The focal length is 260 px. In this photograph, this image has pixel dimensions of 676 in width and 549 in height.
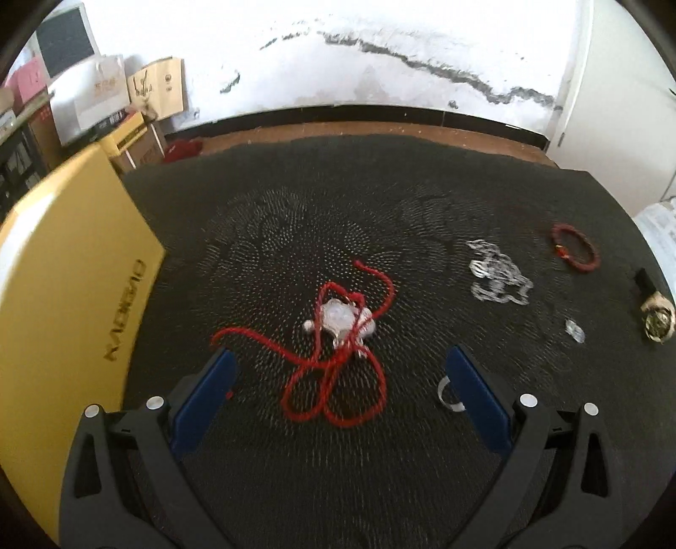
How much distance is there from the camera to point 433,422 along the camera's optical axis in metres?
0.113

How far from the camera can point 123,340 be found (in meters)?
0.123

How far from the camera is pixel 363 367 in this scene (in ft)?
0.437

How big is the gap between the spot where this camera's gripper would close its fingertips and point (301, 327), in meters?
0.027

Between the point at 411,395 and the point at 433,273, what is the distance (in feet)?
0.269

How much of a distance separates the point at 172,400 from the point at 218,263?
0.406 feet

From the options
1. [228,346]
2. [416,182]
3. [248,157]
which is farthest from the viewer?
[248,157]

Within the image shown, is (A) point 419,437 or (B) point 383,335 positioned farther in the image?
(B) point 383,335

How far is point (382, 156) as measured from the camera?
0.248 metres

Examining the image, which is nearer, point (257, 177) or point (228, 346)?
point (228, 346)

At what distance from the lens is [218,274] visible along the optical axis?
0.170 meters

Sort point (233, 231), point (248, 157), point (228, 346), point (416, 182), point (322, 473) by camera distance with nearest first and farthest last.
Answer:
1. point (322, 473)
2. point (228, 346)
3. point (233, 231)
4. point (416, 182)
5. point (248, 157)

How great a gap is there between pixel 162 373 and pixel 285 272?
0.108 meters

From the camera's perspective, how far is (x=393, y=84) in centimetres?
108.3

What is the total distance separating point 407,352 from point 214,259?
147 mm

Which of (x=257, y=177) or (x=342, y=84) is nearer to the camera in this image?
(x=257, y=177)

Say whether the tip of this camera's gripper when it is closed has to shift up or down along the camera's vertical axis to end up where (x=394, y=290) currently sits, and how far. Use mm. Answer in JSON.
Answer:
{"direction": "up", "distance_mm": 24}

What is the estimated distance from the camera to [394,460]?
0.339 ft

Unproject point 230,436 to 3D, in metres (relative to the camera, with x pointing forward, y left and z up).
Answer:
(0.110, 0.058, -0.087)

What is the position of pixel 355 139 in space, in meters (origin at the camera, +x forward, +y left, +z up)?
(0.272, -0.020, 0.157)

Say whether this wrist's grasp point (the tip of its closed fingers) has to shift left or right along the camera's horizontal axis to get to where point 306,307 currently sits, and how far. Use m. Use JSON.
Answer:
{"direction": "left", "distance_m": 0.019}

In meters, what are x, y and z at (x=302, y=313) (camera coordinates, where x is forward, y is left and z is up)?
(0.152, 0.021, -0.023)

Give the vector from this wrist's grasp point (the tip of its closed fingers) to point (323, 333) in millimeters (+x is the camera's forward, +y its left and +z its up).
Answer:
(14, 8, 1)

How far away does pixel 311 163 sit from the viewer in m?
0.242

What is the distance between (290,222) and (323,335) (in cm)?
9.4

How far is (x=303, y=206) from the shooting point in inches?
8.05

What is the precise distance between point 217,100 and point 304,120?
0.531 m
